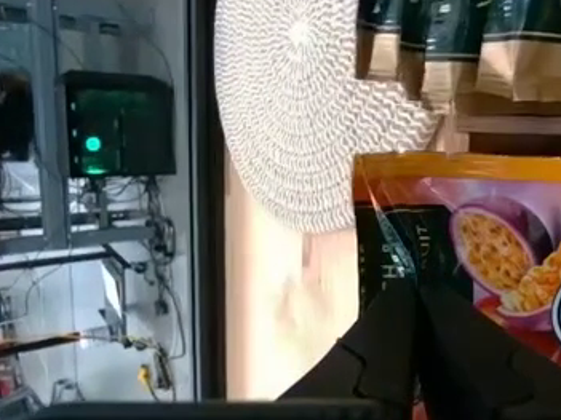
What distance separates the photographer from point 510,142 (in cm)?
12.1

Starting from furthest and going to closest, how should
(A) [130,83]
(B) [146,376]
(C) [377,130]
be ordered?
(B) [146,376] > (A) [130,83] > (C) [377,130]

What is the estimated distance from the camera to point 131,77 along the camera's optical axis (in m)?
2.431

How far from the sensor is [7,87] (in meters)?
2.484

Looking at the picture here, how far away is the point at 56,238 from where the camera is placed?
2.472 m

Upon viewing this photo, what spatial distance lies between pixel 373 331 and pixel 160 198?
2.705 metres

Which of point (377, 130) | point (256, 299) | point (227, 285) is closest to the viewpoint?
point (377, 130)

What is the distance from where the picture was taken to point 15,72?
2490mm

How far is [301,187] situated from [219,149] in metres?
0.104

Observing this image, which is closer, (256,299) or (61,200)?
(256,299)

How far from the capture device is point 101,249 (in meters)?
2.942

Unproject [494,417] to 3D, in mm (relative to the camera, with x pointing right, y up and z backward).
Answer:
(24, -23, -55)

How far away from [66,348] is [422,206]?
12.293 feet

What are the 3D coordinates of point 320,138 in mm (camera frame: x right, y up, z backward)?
(20, 35, -251)

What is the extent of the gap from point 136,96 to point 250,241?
2207mm

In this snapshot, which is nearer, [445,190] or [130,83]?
[445,190]

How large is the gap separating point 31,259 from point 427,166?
9.312 feet

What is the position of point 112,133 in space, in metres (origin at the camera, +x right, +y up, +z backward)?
(-0.706, 0.330, -2.387)

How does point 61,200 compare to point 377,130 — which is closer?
point 377,130

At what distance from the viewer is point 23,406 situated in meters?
3.458

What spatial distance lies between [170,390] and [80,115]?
1514mm

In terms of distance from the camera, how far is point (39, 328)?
11.109 feet

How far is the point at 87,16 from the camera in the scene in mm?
2853
